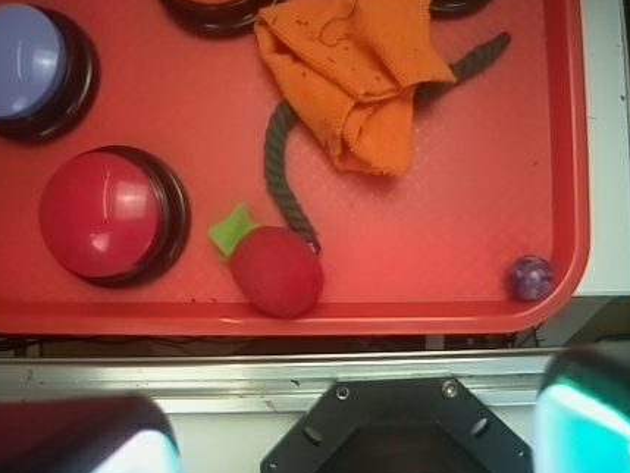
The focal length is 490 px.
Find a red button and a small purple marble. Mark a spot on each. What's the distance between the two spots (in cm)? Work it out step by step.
Red button: pixel (109, 212), depth ≈ 27.0 cm
Small purple marble: pixel (530, 276), depth ≈ 28.6 cm
Offset across the image ≈ 24.6 cm
Depth offset = 28.6 - 27.0 = 1.6 cm
Distance = sqrt(offset across the image^2 + depth offset^2) = sqrt(24.6^2 + 1.6^2) = 24.7 cm
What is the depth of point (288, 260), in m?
0.27
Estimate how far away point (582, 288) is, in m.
0.30
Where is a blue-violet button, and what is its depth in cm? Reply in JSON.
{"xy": [16, 62], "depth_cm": 27.6}
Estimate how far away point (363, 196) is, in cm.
30.0
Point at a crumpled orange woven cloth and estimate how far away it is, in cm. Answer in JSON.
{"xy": [356, 69], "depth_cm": 26.6}
